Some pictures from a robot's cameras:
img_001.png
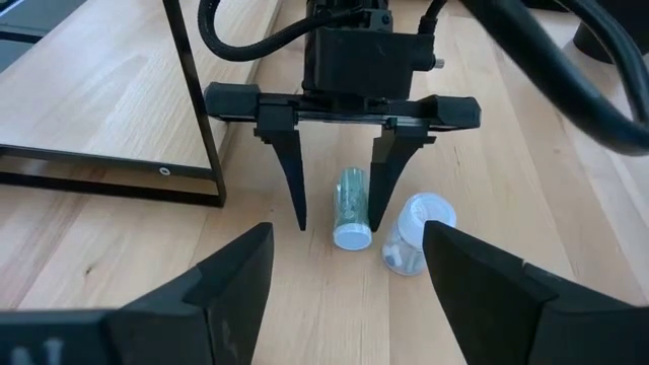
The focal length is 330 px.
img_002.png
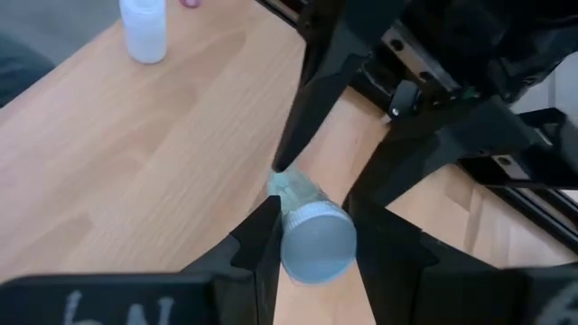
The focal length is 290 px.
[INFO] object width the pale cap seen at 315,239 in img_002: 2.4cm
